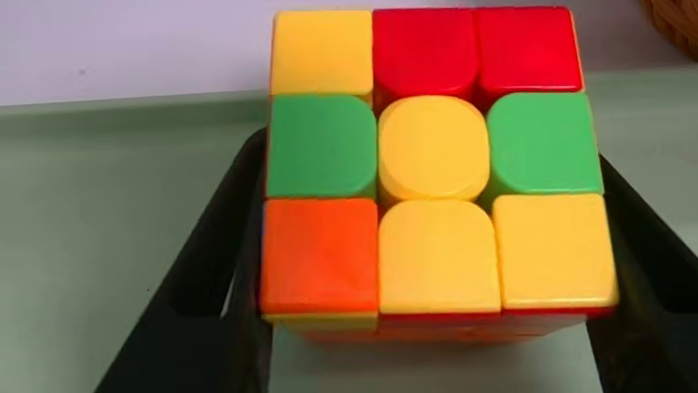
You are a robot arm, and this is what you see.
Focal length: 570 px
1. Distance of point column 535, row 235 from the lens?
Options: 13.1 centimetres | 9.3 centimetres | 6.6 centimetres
9.3 centimetres
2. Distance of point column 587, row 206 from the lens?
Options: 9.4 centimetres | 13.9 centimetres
9.4 centimetres
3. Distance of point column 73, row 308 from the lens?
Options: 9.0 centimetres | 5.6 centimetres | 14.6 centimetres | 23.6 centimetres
14.6 centimetres
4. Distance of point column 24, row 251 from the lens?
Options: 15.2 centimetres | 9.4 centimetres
15.2 centimetres
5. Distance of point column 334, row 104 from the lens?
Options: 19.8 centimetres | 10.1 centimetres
10.1 centimetres
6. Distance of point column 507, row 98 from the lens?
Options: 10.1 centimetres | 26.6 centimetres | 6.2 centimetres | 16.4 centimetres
10.1 centimetres
